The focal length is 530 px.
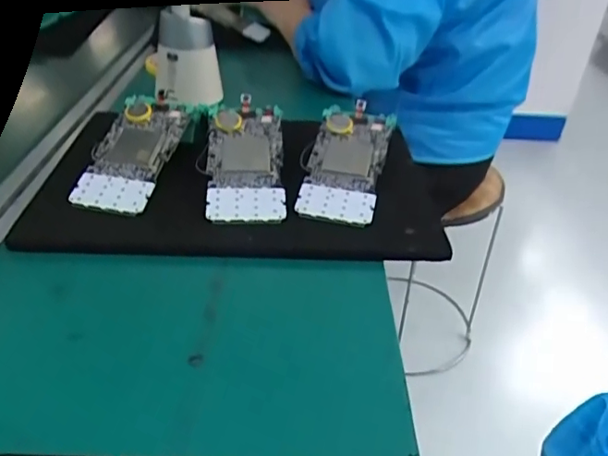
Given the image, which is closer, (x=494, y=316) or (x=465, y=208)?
(x=465, y=208)

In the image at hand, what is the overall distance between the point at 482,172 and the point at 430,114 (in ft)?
0.82

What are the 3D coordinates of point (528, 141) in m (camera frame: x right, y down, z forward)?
(1.122, -0.431, 2.653)

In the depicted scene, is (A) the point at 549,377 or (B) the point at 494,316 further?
(A) the point at 549,377

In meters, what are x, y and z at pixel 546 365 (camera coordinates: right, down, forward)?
(0.810, 0.458, 1.777)

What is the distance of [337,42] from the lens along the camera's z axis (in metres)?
0.69

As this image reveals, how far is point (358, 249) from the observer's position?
417 mm

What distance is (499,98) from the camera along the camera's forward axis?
37.32 inches

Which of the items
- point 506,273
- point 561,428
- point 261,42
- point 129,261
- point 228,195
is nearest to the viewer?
point 561,428

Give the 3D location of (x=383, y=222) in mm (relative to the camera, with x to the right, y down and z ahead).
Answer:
(66, -5, 445)

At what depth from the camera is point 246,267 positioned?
16.03 inches

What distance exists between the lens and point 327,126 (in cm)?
51.1

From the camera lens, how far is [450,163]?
100.8 centimetres

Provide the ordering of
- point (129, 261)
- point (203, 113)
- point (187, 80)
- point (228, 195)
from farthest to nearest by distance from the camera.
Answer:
point (187, 80), point (203, 113), point (228, 195), point (129, 261)

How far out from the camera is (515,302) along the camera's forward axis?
1583 mm

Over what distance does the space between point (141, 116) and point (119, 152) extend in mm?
54

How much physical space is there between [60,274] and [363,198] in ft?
0.80

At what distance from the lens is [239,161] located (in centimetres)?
47.0

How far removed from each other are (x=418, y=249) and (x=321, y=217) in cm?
8.4

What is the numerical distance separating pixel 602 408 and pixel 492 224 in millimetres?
1017

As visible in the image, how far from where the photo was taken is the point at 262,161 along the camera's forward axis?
471mm

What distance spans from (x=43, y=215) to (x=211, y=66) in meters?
0.31

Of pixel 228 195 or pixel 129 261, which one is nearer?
pixel 129 261
